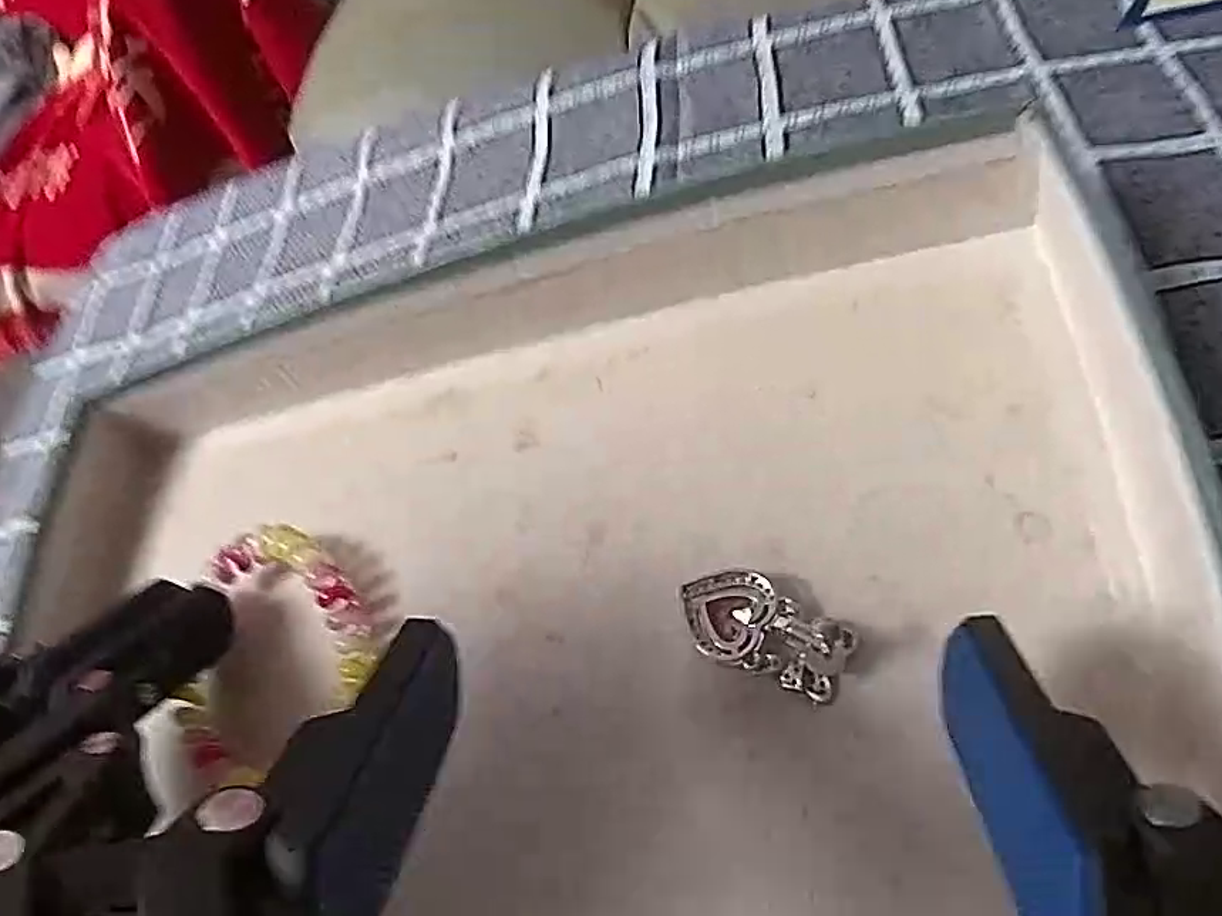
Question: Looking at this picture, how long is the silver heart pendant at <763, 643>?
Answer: I'd guess 3.3 cm.

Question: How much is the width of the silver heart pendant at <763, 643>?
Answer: 1.7 cm or so.

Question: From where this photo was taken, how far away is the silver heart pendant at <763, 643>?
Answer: That's 15.2 cm.

